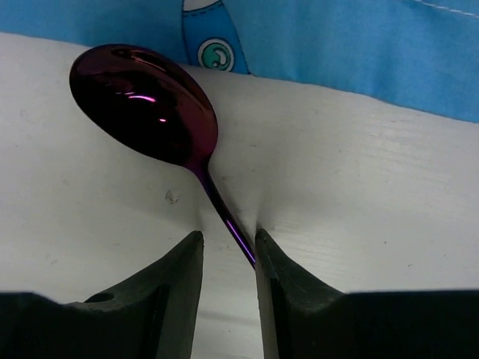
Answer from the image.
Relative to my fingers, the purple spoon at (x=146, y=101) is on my left.
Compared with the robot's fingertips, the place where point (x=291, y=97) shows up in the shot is higher.
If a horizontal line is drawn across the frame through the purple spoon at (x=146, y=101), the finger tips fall below it.
